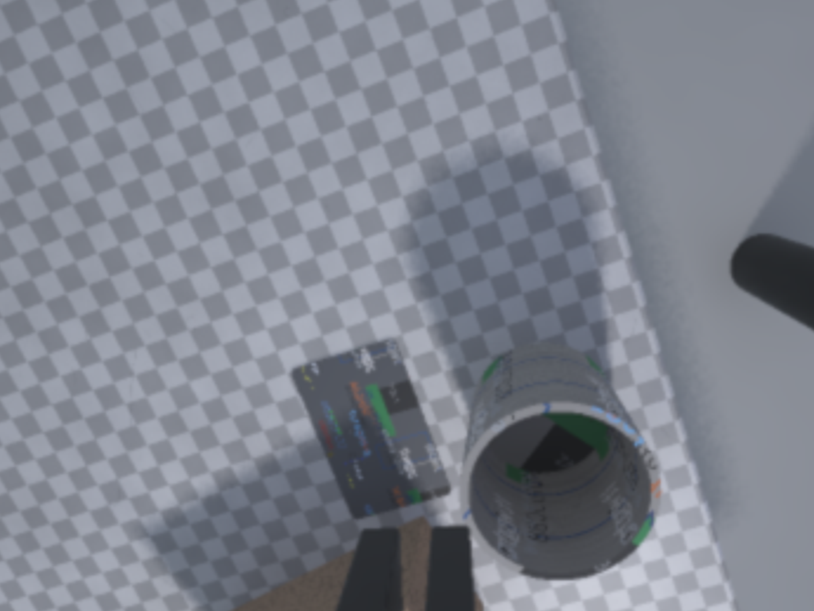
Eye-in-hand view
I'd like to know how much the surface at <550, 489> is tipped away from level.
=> 88°
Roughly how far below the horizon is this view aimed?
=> 73°
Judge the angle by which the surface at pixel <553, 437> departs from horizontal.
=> 0°
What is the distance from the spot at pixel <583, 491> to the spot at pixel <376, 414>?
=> 10.3 centimetres
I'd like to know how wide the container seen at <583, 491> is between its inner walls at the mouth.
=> 6.6 centimetres
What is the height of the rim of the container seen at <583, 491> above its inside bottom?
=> 6.8 centimetres
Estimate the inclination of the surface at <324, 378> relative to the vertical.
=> 90°
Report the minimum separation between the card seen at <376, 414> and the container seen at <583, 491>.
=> 2.1 centimetres
